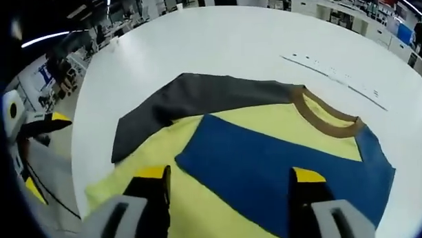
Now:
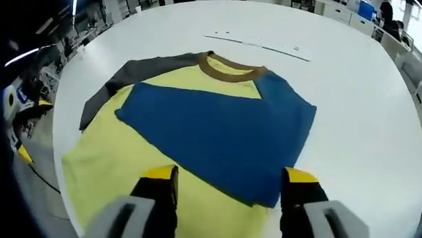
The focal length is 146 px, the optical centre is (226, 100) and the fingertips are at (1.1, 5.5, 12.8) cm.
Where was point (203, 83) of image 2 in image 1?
[305, 135]
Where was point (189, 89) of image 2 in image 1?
[288, 141]
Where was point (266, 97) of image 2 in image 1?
[365, 160]
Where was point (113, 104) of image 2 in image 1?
[168, 140]
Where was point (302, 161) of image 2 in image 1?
[380, 229]
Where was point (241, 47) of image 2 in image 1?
[329, 84]
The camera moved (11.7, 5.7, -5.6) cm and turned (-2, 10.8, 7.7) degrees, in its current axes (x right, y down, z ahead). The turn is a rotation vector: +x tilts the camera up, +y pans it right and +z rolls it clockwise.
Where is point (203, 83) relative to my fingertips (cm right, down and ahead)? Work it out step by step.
In image 1: (305, 135)
Lens distortion: too large to triangulate
Estimated depth ≈ 23.8 cm
Right of the camera = (x - centre x) × depth / focal length = (203 - 226) × 23.8 / 146 = -3.7 cm
Down from the camera = (y - centre y) × depth / focal length = (83 - 100) × 23.8 / 146 = -2.8 cm
From the fingertips = (right, down, depth) - fingertips = (-3.7, -2.8, 23.8) - (1.1, 5.5, 12.8) = (-4.8, -8.3, 11.0) cm
Would the fingertips close on that exact spot? no
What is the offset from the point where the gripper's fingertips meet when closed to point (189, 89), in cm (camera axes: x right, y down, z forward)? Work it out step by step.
In image 1: (288, 141)
Lens distortion: too large to triangulate
Estimated depth ≈ 23.0 cm
Right of the camera ≈ -6.0 cm
Down from the camera ≈ -1.7 cm
From the fingertips = (right, down, depth) - fingertips = (-6.0, -1.7, 23.0) - (1.1, 5.5, 12.8) = (-7.1, -7.2, 10.2) cm
Would the fingertips close on that exact spot? no
